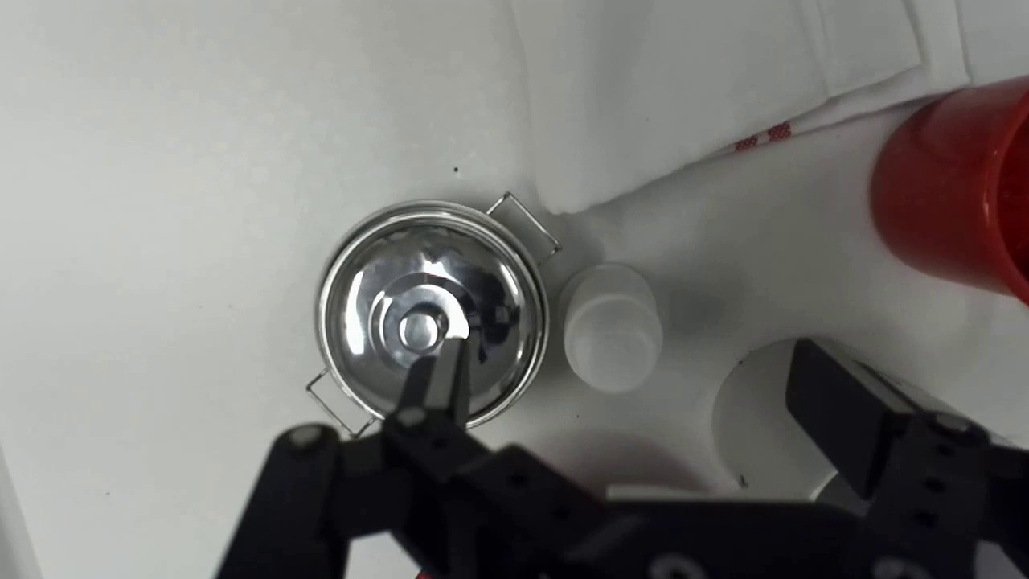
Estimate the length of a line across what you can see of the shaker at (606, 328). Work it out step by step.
Physical size ≈ 3.7 cm
Opposite edges: (562, 328), (662, 328)
Size in pixels = 662 - 562 = 100 px
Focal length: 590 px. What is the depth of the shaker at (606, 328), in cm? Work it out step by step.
Distance from the camera = focal length · physical size / size in pixels = 590 · 3.7 / 100 = 21.8 cm
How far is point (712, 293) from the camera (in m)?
0.273
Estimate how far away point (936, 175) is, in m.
0.208
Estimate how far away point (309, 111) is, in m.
0.271
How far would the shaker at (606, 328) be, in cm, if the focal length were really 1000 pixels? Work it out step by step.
Distance from the camera = focal length · physical size / size in pixels = 1000 · 3.7 / 100 = 37.0 cm
